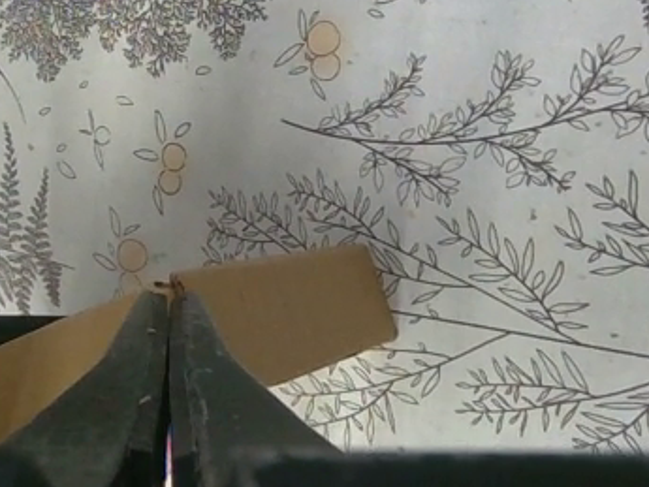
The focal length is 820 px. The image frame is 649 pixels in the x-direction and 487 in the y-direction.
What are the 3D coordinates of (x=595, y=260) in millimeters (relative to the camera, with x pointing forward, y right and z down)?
(197, 59, 4)

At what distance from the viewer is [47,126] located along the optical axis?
0.276 meters

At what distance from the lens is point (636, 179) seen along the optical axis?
19.1 centimetres

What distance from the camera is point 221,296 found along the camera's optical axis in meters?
0.168

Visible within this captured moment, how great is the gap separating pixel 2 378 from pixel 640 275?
0.142 metres

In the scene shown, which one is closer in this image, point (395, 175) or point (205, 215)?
point (395, 175)

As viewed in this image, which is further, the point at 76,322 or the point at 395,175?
the point at 395,175

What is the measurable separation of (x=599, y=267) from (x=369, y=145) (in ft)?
0.206

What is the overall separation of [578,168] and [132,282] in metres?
0.140

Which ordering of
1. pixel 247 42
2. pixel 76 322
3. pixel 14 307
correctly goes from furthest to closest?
pixel 14 307 > pixel 247 42 > pixel 76 322

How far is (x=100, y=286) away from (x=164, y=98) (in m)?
0.069

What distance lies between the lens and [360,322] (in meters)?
0.209

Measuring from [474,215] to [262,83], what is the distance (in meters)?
0.071

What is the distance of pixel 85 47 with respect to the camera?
0.868 feet

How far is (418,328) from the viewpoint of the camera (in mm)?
218

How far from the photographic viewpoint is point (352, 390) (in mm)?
228

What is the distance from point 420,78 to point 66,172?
0.130 metres

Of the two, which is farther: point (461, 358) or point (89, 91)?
point (89, 91)

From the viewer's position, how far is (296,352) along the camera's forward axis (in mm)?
185

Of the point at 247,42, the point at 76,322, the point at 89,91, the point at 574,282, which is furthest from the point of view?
the point at 89,91

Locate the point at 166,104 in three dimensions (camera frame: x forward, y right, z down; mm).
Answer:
(250, -50, -44)

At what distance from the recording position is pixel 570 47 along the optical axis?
0.639 feet

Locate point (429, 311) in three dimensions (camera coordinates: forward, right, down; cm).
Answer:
(21.6, 2.6, 1.7)
